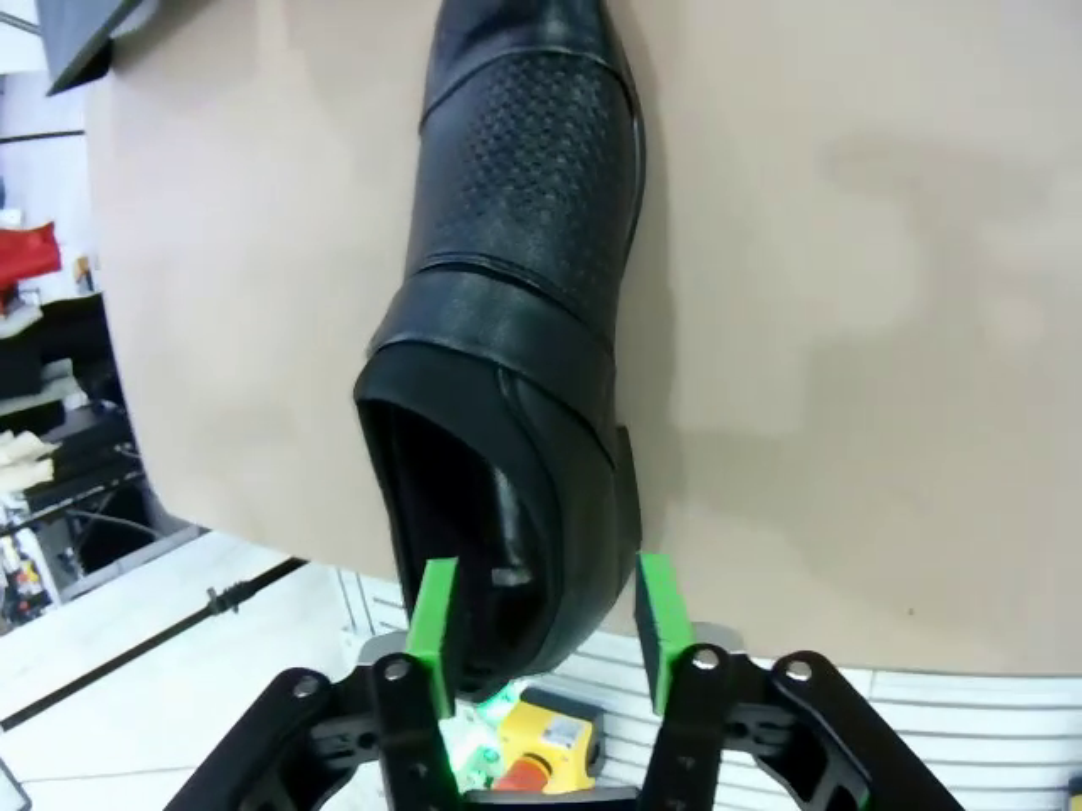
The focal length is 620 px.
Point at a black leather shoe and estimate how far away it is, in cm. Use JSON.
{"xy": [501, 451], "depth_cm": 15.3}
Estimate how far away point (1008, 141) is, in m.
0.137
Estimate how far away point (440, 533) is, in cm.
19.6
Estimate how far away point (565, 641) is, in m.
0.188
